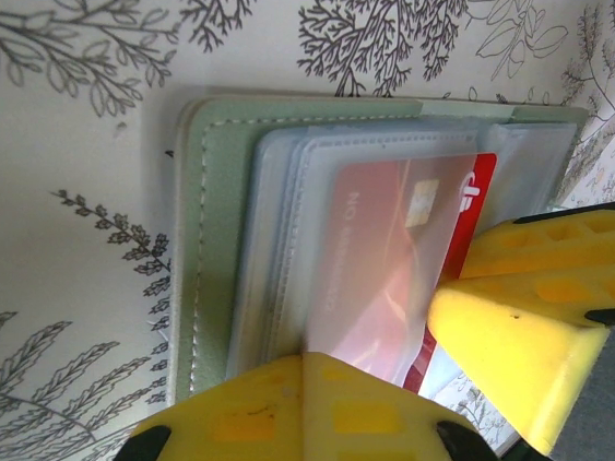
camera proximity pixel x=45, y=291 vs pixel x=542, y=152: pixel x=45, y=291
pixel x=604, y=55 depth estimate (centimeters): 15.9
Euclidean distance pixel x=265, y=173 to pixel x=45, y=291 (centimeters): 3.8
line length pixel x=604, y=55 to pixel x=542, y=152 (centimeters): 5.1
